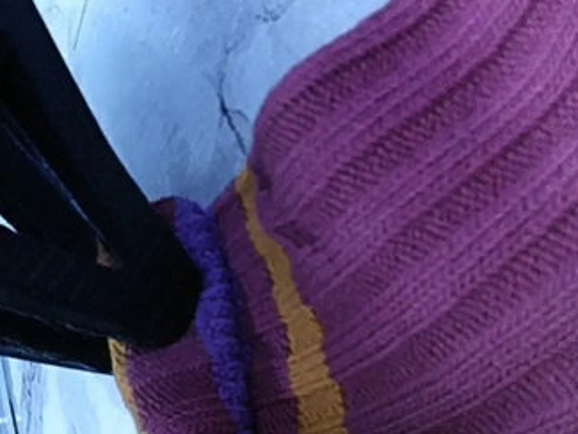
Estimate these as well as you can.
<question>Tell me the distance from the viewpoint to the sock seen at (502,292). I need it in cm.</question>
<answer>6.8 cm</answer>
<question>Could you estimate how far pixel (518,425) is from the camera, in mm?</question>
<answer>64 mm</answer>
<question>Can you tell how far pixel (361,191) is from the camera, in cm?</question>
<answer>8.5 cm</answer>
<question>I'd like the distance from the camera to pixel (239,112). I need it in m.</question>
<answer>0.122 m</answer>
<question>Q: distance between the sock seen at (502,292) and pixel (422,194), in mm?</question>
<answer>17 mm</answer>
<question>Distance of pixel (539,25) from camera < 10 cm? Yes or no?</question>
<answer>Yes</answer>
